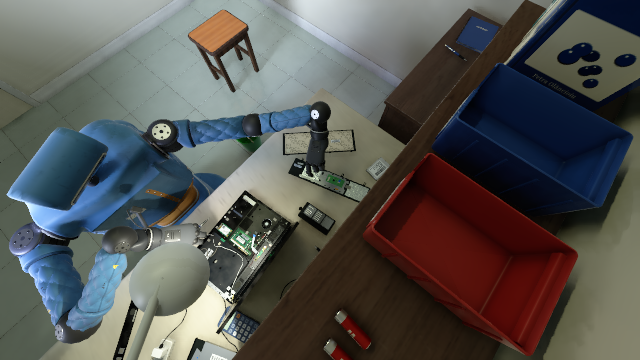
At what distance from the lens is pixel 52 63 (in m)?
2.02

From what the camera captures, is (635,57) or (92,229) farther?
(92,229)

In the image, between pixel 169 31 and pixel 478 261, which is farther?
pixel 169 31

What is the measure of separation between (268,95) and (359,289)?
211.1 centimetres

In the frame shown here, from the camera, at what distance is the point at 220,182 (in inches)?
65.45

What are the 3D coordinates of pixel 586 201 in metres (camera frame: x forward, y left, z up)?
(0.264, -0.295, -0.024)

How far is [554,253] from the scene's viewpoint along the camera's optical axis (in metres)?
0.26

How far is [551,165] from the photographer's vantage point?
0.36m

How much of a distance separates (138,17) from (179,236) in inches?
105.90

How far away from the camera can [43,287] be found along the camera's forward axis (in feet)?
2.22

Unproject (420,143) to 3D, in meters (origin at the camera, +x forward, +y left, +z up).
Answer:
(0.381, -0.161, 0.058)

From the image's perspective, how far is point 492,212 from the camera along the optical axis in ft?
0.93

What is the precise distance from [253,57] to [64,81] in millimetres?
1729

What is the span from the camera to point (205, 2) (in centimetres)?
255.1

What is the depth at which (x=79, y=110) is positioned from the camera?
2096mm

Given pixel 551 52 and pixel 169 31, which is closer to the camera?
pixel 551 52

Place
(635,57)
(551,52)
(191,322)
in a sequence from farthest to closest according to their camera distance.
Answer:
(191,322) → (551,52) → (635,57)

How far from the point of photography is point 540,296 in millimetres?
238

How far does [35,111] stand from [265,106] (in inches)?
79.42

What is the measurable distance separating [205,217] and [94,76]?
7.542 feet

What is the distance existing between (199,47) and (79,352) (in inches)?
76.76

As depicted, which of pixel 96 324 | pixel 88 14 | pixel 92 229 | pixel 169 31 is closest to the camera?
pixel 96 324

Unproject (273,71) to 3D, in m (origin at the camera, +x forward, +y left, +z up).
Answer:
(2.238, 0.437, 1.019)
